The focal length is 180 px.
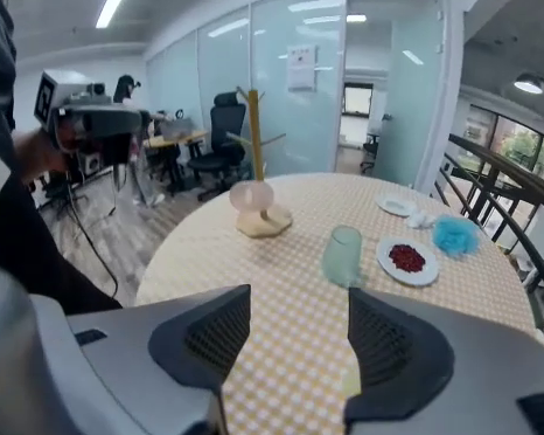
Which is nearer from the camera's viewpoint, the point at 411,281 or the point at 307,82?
the point at 411,281

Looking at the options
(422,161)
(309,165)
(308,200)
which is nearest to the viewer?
(308,200)

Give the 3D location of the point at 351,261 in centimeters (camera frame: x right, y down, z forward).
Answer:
(14.1, 8.1, 29.3)

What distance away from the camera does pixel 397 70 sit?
127.8cm

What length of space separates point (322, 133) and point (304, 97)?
1.430 ft

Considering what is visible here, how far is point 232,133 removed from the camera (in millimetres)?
1855

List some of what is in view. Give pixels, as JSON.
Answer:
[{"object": "mug tree", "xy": [251, 137]}]

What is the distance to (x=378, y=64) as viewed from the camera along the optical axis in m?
2.60

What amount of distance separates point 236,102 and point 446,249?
7.089ft

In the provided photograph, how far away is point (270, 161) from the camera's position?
226.8 cm

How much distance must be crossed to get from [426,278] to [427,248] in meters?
0.11

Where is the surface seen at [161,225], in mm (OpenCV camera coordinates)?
(-1199, 95, 1814)

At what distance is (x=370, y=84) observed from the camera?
3267 mm

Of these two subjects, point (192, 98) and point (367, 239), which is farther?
point (192, 98)

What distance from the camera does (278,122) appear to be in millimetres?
1898

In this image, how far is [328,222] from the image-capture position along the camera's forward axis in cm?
47.8

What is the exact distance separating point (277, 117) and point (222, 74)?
104.7cm

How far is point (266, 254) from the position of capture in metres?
0.40
